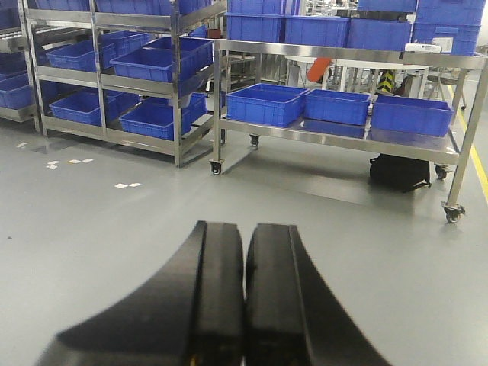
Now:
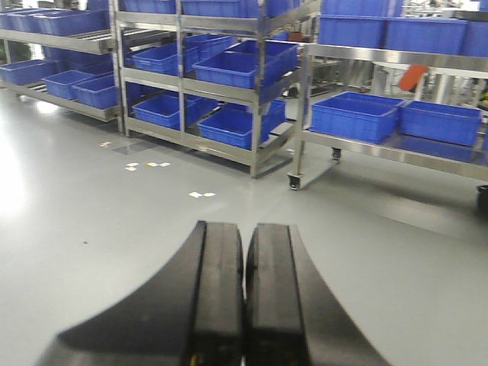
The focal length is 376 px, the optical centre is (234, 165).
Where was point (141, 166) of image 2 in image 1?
[62, 164]
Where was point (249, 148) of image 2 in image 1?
[172, 139]
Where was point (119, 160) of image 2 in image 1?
[38, 159]
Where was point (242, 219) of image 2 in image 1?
[169, 204]
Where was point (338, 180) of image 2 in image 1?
[256, 163]
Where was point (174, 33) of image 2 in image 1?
[90, 31]
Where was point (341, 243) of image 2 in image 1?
[258, 216]
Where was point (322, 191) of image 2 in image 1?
[241, 174]
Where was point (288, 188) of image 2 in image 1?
[211, 174]
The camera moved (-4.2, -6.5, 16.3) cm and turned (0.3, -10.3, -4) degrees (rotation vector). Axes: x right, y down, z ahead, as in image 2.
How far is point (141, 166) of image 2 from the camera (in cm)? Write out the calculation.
In image 1: (62, 164)
Lens distortion: small
Corrected for the turn = (62, 164) rotated by (-0.3, 10.3, 4) degrees = (139, 157)
Parallax in y = 157 − 166 = -9 px, too small to triangulate
Depth ≈ 248.5 cm
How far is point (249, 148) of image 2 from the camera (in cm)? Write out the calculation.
In image 1: (172, 139)
Lens distortion: small
Corrected for the turn = (172, 139) rotated by (-0.3, 10.3, 4) degrees = (242, 139)
Parallax in y = 139 − 148 = -9 px, too small to triangulate
Depth ≈ 239.5 cm
